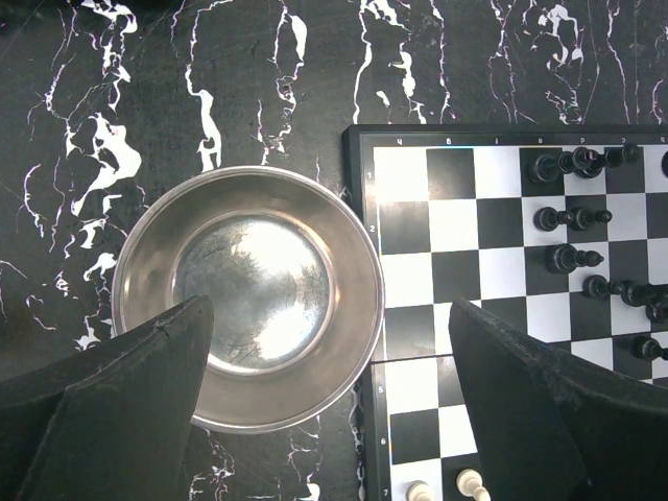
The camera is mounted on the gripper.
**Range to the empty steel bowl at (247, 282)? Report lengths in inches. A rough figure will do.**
The camera is 11 in from the empty steel bowl at (247, 282).

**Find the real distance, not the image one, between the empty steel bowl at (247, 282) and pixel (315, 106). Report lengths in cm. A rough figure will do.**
My estimate is 11 cm.

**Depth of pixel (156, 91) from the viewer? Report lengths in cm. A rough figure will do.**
Pixel (156, 91) sits about 26 cm away.

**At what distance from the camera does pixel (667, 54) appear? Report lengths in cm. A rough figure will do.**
The depth is 33 cm.

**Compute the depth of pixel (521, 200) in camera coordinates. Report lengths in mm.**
287 mm from the camera.

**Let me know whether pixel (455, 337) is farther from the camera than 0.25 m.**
no

